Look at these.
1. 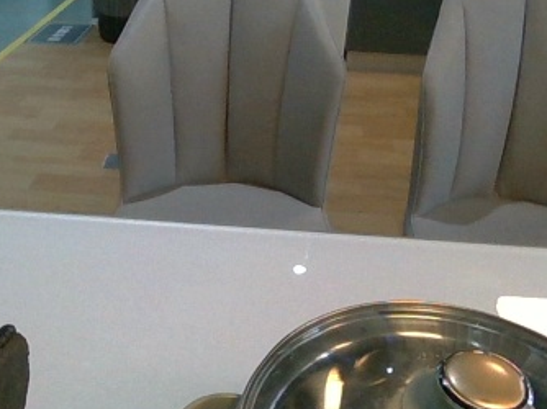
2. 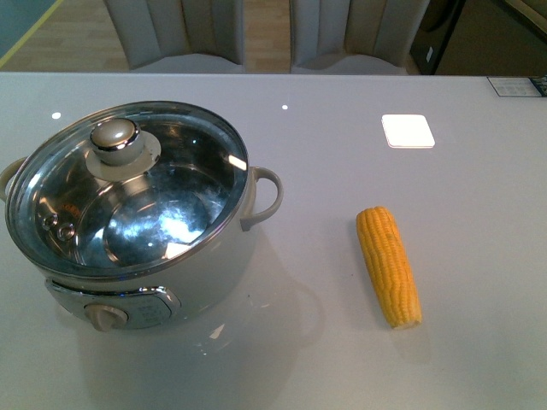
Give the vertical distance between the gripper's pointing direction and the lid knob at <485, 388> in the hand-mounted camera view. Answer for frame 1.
down by 158 mm
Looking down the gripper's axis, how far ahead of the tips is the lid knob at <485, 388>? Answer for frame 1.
151 mm
